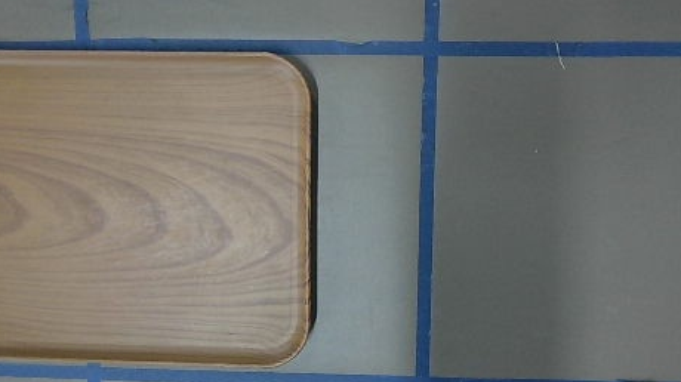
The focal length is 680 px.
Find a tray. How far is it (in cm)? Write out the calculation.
Pixel: (89, 205)
Edge pixels: (92, 360), (95, 53)
Size in the image = sqrt((95 - 92)^2 + (360 - 53)^2) = 307 px
Actual size: about 22.6 cm
Depth = focal length * actual size / size in the image = 680 * 22.6 / 307 = 50.1 cm
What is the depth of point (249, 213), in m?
0.487
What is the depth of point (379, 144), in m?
0.480
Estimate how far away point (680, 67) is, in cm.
46.4
